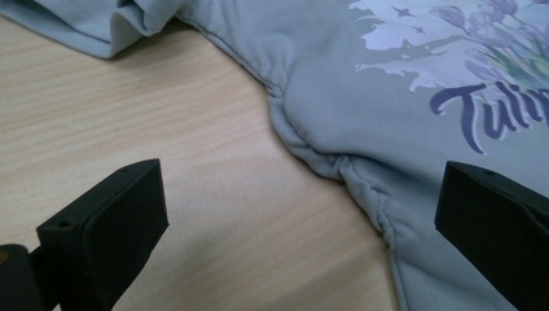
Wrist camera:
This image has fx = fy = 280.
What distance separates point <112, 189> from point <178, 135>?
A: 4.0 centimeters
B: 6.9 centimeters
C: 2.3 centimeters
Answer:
B
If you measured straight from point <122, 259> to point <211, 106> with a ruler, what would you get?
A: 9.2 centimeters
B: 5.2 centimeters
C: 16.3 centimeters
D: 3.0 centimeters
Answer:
A
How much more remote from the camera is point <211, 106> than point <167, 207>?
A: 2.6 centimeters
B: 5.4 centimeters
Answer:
A
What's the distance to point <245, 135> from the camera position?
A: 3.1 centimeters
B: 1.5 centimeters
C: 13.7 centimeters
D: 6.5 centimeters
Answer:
C
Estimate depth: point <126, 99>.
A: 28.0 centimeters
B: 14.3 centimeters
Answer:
B
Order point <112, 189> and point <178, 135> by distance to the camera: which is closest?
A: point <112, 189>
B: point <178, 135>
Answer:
A
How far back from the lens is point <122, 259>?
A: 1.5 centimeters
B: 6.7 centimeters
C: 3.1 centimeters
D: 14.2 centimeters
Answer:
B
